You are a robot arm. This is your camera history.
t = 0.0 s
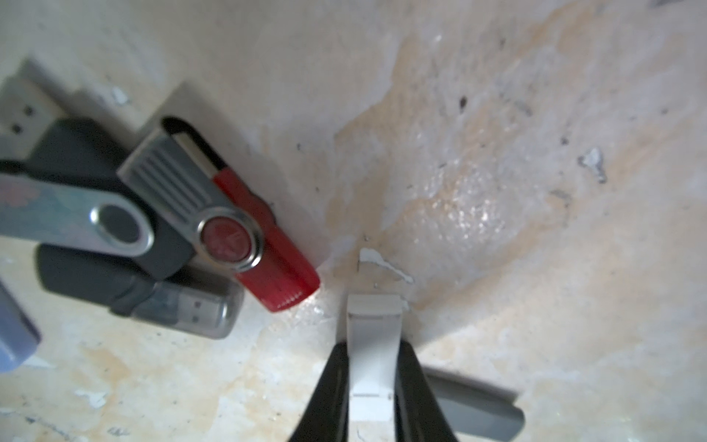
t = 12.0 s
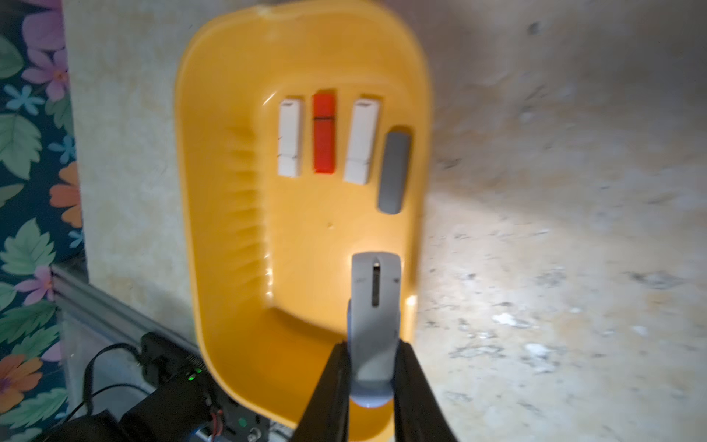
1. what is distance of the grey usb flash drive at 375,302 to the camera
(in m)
around 0.083 meters
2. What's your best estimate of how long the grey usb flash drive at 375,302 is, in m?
around 0.051 meters
